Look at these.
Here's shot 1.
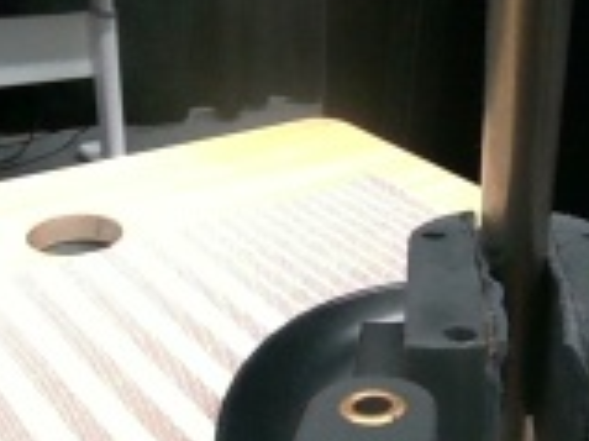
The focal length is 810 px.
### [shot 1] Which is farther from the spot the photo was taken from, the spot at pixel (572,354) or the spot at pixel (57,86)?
Looks like the spot at pixel (57,86).

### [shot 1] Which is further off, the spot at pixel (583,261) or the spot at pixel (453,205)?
The spot at pixel (453,205), it's more distant.

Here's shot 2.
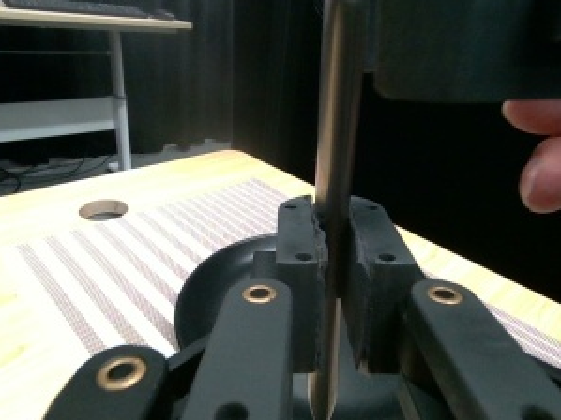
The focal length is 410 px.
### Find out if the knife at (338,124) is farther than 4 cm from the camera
Yes

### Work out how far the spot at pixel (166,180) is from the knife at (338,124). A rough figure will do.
Roughly 48 cm in a straight line.

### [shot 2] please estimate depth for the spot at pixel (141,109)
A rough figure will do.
I'd say 216 cm.

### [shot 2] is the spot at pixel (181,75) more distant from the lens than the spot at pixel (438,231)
Yes

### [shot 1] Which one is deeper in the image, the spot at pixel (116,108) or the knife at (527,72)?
I think the spot at pixel (116,108).

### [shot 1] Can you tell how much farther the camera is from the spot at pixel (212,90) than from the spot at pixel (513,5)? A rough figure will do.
Just about 239 cm.

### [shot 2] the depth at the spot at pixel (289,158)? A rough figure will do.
I'd estimate 161 cm.

